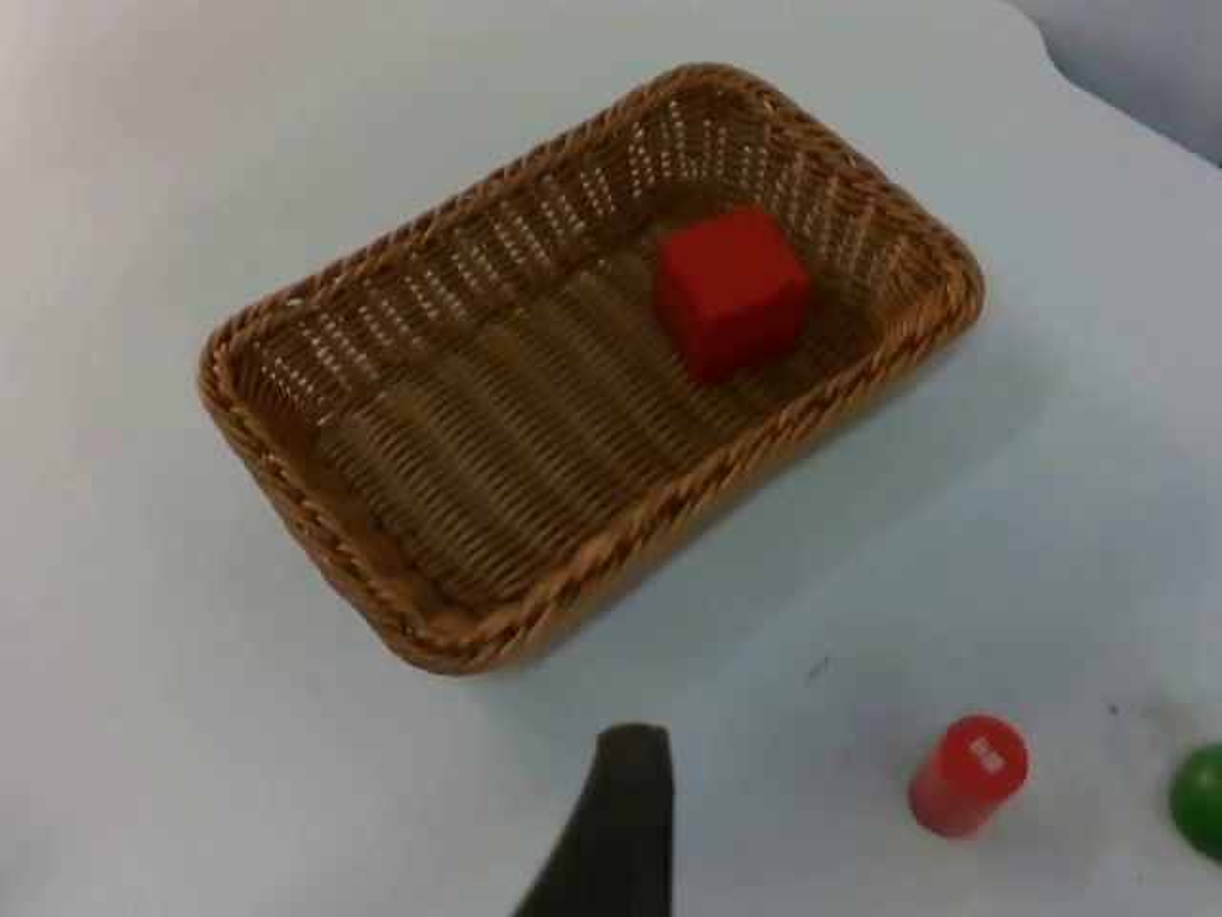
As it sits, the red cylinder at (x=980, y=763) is 6 cm tall.
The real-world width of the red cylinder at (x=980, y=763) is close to 3 cm.
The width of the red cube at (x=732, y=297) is 7 cm.
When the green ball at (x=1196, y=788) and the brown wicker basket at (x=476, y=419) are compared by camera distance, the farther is the brown wicker basket.
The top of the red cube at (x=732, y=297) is 7 cm above the work surface.
